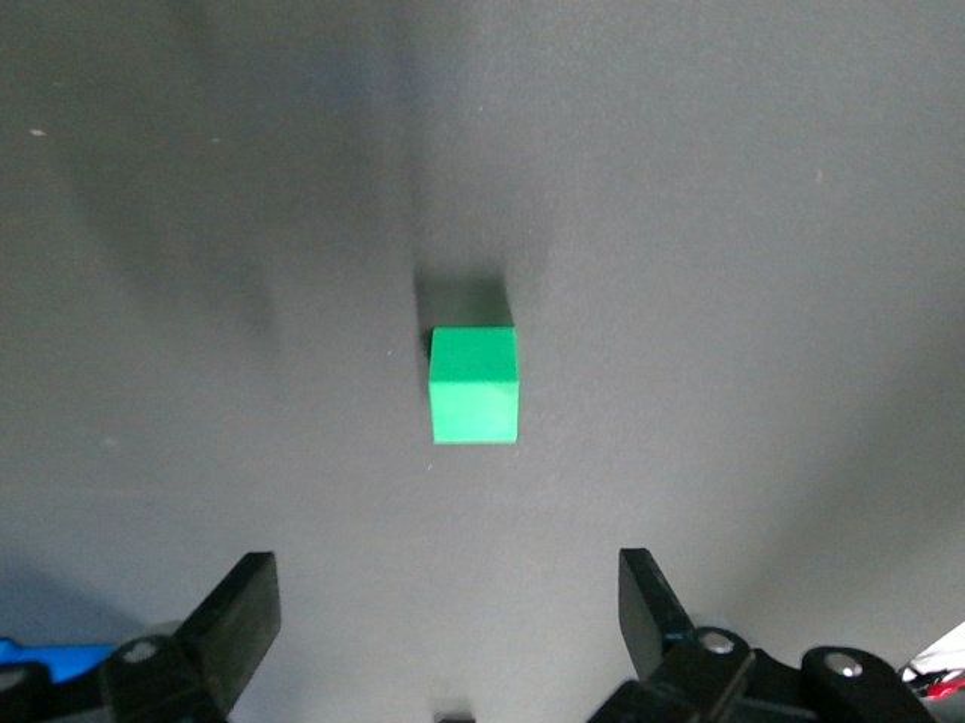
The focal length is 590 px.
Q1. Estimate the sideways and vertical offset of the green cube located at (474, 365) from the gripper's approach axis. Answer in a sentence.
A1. In the end effector's frame, pointing the fingers straight at the green cube located at (474, 365) calls for a shift of 1 centimetre right and 6 centimetres up.

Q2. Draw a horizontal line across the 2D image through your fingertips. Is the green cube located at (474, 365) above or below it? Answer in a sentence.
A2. The green cube located at (474, 365) appears above the fingertips in the 2D image.

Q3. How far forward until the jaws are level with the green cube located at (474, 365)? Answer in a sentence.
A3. Projected onto the approach axis, the distance from the fingertips to the green cube located at (474, 365) comes to 7 centimetres.

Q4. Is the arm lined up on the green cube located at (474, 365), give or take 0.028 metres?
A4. Nope

